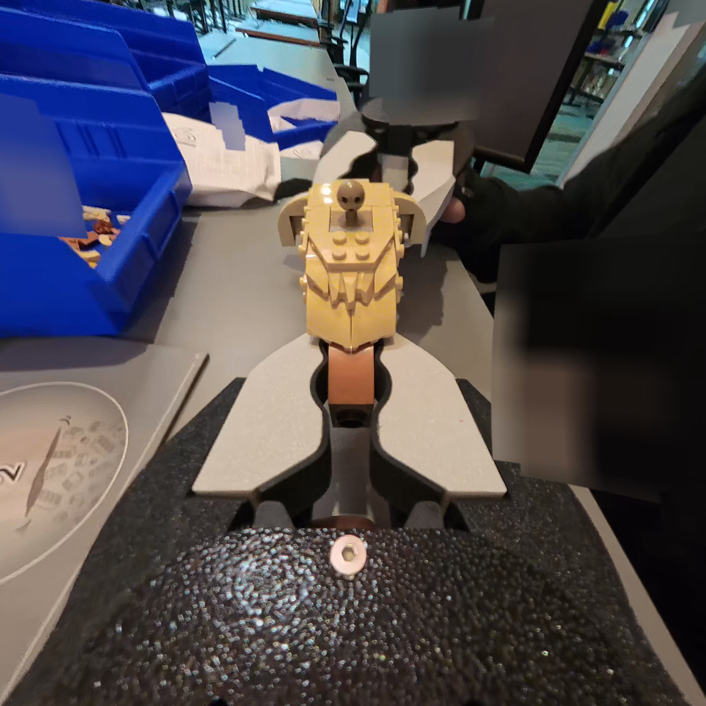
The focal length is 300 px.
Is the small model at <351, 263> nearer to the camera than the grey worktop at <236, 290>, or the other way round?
It looks like the small model is nearer.

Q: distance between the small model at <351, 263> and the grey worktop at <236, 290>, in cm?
20 centimeters

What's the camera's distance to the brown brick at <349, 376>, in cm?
Around 10 centimeters.

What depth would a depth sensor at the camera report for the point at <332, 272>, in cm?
Approximately 10 centimeters.

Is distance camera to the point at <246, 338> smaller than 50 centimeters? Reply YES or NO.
YES

